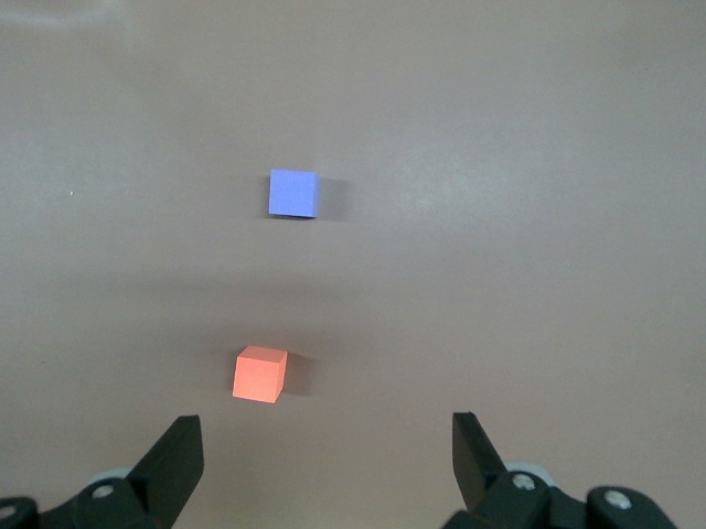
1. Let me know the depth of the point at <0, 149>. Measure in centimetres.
~64.6 centimetres
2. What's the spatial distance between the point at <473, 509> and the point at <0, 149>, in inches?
~32.6 inches
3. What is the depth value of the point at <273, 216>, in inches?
~25.2 inches
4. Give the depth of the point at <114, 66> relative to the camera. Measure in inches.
~24.6 inches
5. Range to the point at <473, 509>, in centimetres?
~8.7 centimetres
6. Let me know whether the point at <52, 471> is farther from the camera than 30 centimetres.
Yes
